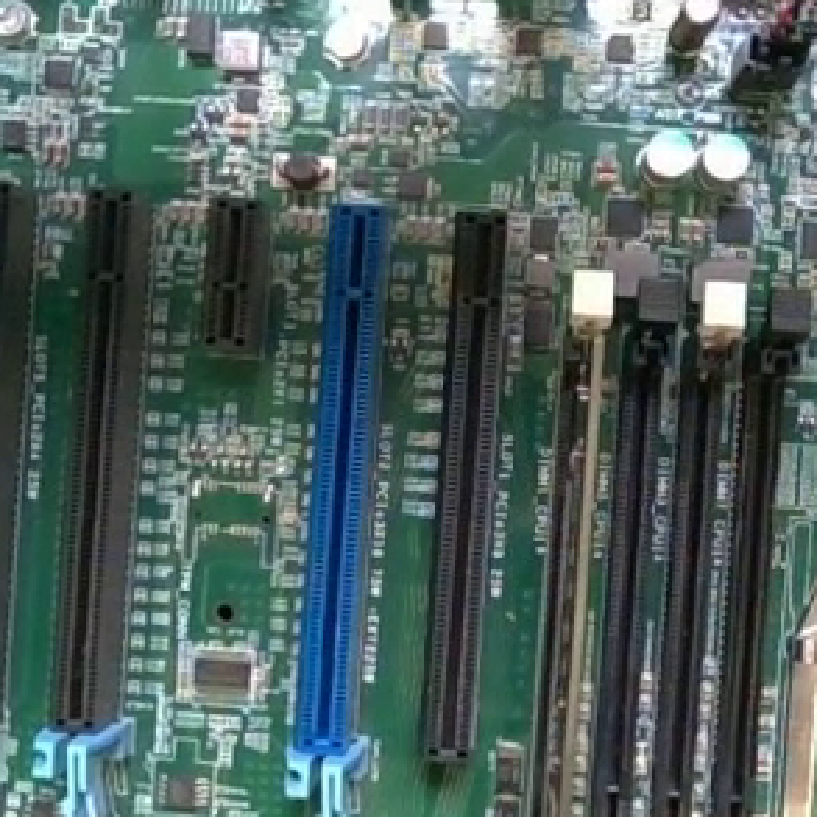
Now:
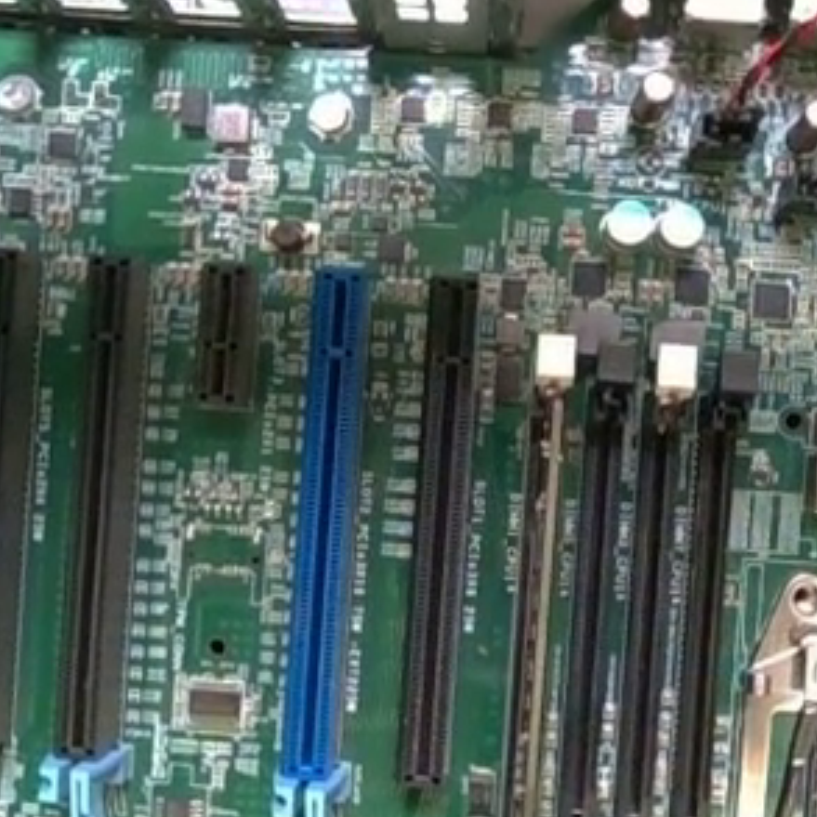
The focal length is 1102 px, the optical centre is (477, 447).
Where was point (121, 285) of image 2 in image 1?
[122, 222]
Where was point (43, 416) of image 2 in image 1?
[38, 365]
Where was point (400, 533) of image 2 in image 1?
[422, 491]
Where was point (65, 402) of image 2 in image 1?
[62, 350]
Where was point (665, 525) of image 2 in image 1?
[707, 481]
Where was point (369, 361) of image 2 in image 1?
[389, 304]
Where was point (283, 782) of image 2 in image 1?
[297, 756]
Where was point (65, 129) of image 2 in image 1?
[62, 57]
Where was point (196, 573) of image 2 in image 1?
[202, 533]
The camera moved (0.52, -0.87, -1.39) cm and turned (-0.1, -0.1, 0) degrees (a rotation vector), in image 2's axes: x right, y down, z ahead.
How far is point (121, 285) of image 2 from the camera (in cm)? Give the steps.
Same point in image 1: (122, 222)
Lens distortion: small
With the camera's turn undone = (122, 222) rotated by (0.1, 0.1, 0) degrees = (124, 220)
Shift in y = 220 − 285 = -65 px
Pixels from centre = 220 − 447 = -227 px
Depth = (focal length × move down − pixels from centre × move ahead) ÷ shift = (1102 × (-0.87) − (-227) × (-1.39)) ÷ (-65) = (-958.74 − 315.53) ÷ (-65) = -1274.27 ÷ (-65) = 19.6 cm
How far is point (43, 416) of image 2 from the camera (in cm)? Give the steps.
Same point in image 1: (38, 365)
Lens distortion: small
With the camera's turn undone = (38, 365) rotated by (0.1, 0.1, 0) degrees = (40, 363)
Shift in y = 363 − 416 = -53 px
Pixels from centre = 363 − 447 = -84 px
Depth = (focal length × move down − pixels from centre × move ahead) ÷ shift = (1102 × (-0.87) − (-84) × (-1.39)) ÷ (-53) = (-958.74 − 116.76) ÷ (-53) = -1075.5 ÷ (-53) = 20.3 cm
